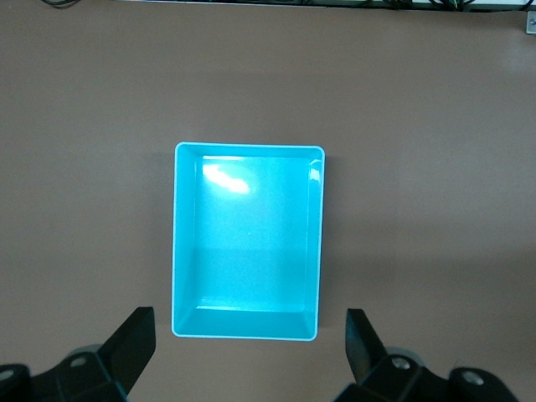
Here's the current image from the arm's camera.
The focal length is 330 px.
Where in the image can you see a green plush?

I don't see a green plush.

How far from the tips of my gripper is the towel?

The camera can't see the towel from here.

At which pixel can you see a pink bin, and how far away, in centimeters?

I don't see a pink bin.

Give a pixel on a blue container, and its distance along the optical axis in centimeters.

x=185, y=243, 58.0 centimeters

